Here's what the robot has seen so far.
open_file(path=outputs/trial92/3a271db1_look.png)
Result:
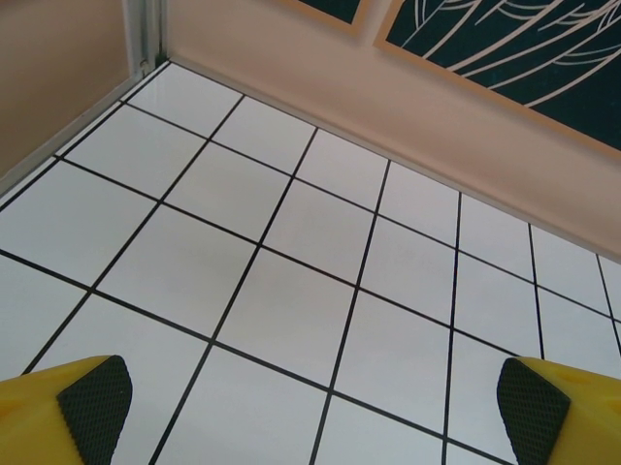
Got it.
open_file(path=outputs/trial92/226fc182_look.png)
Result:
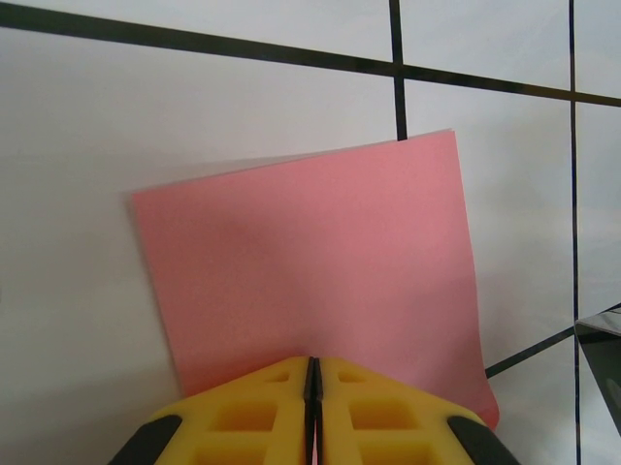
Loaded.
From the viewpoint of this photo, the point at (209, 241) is 8.1 cm away.
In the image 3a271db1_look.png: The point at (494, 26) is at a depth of 38.1 cm.
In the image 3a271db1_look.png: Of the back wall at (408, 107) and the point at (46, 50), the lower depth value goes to the point at (46, 50).
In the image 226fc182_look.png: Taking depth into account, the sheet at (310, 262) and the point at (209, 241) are 2.6 cm apart.
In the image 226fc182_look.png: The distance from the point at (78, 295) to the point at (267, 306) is 3.8 cm.
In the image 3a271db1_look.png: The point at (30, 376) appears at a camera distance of 7.9 cm.
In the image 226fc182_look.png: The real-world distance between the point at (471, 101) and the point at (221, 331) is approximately 10.5 cm.
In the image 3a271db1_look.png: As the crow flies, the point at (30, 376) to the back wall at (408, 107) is 46.7 cm.
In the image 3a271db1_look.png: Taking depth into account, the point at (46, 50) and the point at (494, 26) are 43.0 cm apart.
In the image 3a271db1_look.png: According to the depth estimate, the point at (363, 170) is 46.1 cm from the camera.
